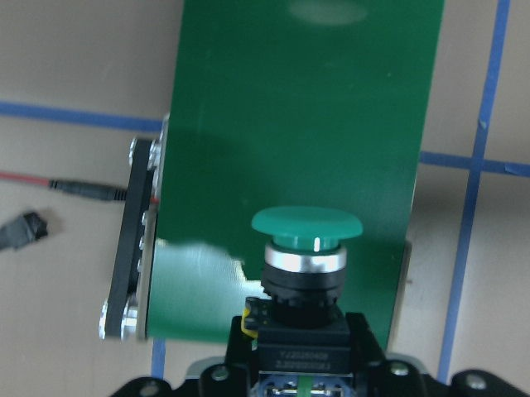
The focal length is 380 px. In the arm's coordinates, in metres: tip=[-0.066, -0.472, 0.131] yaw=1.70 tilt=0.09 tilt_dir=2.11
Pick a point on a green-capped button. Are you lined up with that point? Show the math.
Green-capped button: pixel (315, 229)
Spot straight below the gripper: (297, 337)
Error right in the image ≈ 0.004 m
Error up in the image ≈ 0.048 m
Image right, in the arm's axes = (cos(yaw), sin(yaw)) = (cos(1.70), sin(1.70)) = (-0.129, 0.992)
Image up, in the arm's axes = (-sin(yaw), cos(yaw)) = (-0.992, -0.129)
Move = error right × image right + error up × image up = 0.004 × (-0.129, 0.992) + 0.048 × (-0.992, -0.129) = (-0.048, -0.002) m
New position = tip + move = (-0.066, -0.472) + (-0.048, -0.002) = (-0.114, -0.474) m
Distance to move = √((-0.048)² + (-0.002)²) = 0.048 m
Lined up (within 0.02 m)? 0.048 ≥ 0.02, so no
